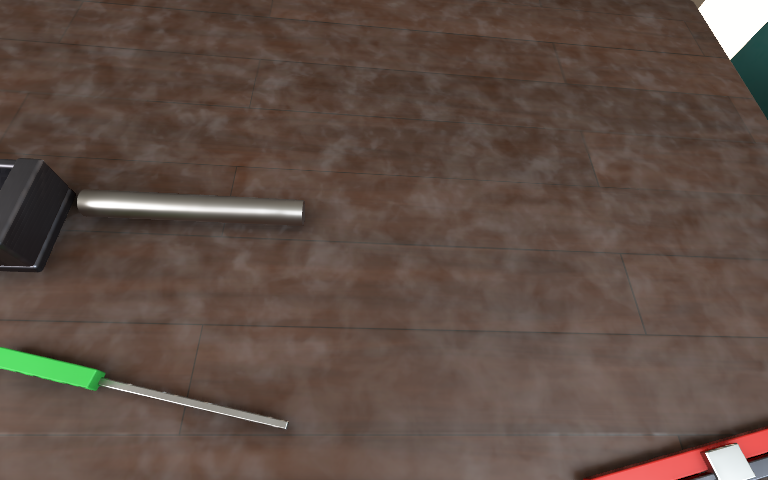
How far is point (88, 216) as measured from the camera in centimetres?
52.5

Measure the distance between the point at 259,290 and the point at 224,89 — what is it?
0.368 m

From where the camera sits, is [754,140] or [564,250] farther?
[754,140]

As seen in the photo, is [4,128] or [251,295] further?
[4,128]

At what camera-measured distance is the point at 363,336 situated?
496mm

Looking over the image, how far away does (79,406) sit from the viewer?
43.0 cm

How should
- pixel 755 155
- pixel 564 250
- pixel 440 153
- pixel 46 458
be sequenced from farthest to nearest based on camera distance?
1. pixel 755 155
2. pixel 440 153
3. pixel 564 250
4. pixel 46 458

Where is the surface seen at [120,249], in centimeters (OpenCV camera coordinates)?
(-33.9, 1.2, 51.9)

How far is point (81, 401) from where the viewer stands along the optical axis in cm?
43.3

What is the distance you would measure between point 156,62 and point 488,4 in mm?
667

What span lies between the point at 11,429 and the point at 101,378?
92 mm

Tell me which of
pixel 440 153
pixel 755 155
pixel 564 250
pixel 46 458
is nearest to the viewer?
pixel 46 458

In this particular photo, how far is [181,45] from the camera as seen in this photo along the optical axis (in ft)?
2.331

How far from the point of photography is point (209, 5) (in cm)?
77.1

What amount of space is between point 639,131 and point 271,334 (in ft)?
2.318

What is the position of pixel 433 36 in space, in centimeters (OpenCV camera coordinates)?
(9.7, -40.0, 79.2)

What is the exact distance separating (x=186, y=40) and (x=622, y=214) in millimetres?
793

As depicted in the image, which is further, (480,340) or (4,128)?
(4,128)

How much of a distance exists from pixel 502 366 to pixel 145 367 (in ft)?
1.367

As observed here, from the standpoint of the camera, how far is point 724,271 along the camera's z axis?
0.594 metres

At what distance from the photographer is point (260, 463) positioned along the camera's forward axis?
0.421 m

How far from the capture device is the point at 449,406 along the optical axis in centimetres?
46.7

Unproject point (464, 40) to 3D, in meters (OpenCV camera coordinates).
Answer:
(0.159, -0.394, 0.796)
